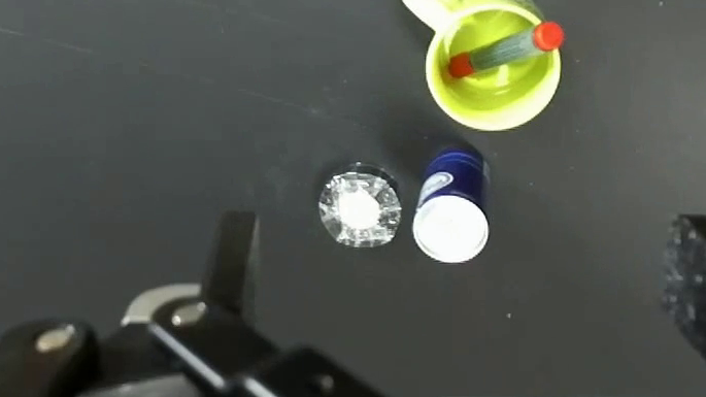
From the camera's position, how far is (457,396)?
2.430 feet

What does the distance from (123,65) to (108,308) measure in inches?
10.31

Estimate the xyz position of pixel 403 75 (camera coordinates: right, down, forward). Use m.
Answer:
(0.041, -0.100, 0.613)

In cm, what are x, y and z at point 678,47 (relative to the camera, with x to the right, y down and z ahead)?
(24.3, -11.3, 56.8)

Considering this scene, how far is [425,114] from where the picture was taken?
62.5 cm

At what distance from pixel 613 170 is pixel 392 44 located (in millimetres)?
205

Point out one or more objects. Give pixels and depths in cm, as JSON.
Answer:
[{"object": "mug", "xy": [485, 102], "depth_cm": 56.4}, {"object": "marker", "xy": [505, 50], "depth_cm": 50.2}]

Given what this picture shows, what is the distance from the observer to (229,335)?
0.111 meters

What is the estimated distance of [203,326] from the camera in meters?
0.113

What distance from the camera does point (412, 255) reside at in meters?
0.683

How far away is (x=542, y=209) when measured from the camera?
25.31 inches

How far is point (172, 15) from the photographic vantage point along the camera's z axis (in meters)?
0.625

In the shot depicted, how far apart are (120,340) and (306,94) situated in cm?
52.9

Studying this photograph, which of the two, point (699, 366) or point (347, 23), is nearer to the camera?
point (347, 23)

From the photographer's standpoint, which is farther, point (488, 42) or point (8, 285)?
point (8, 285)

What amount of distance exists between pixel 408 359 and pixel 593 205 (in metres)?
0.228

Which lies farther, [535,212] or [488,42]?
[535,212]

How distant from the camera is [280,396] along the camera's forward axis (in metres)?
0.089
